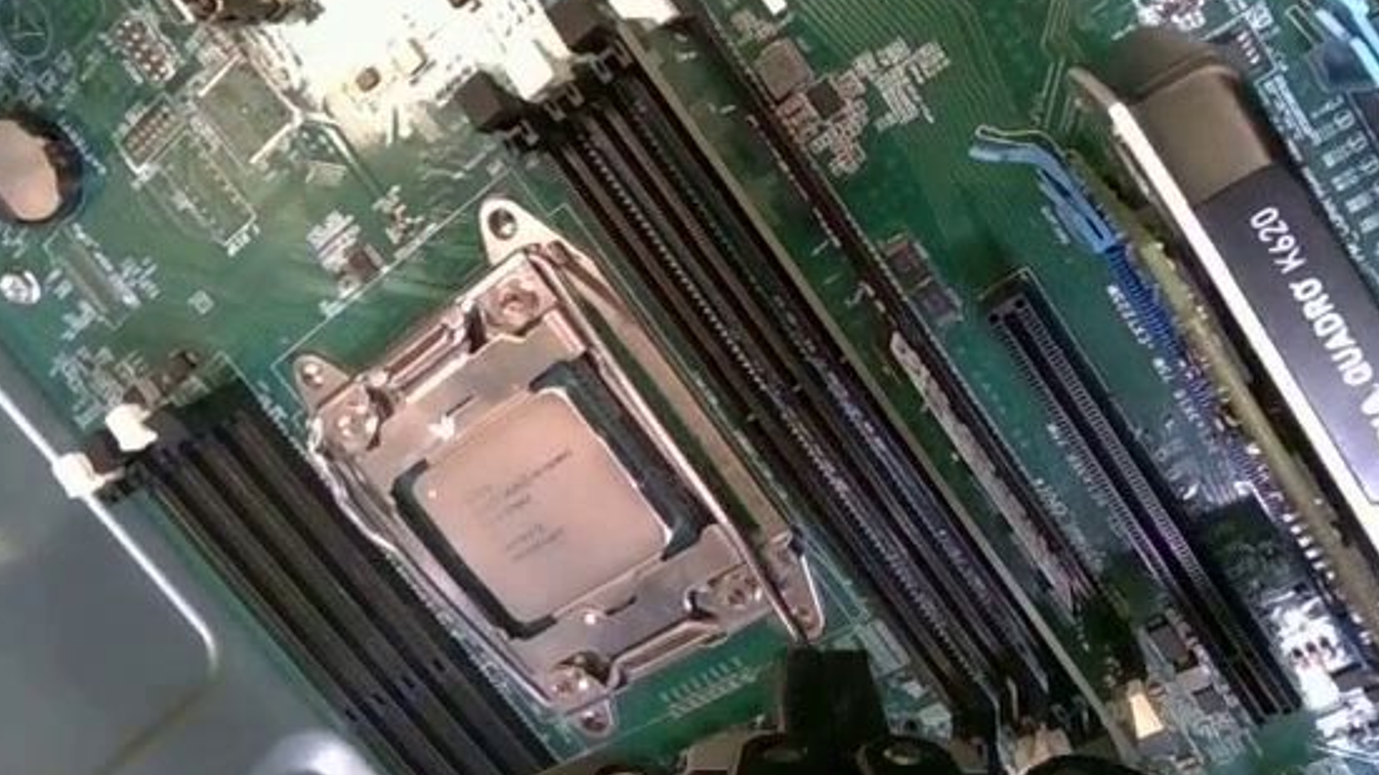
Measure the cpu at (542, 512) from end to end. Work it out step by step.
True size ≈ 3.9 cm
Opposite edges: (473, 426), (600, 585)
Size in pixels = √((600 - 473)² + (585 - 426)²) = 203 px
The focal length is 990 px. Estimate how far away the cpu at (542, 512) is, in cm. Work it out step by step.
Distance from the camera = focal length · true size / size in pixels = 990 · 3.9 / 203 = 19.0 cm
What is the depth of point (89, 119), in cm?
19.1
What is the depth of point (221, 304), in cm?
20.0
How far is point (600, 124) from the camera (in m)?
0.162
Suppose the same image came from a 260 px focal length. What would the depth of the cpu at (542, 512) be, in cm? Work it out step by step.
Distance from the camera = focal length · true size / size in pixels = 260 · 3.9 / 203 = 5.0 cm
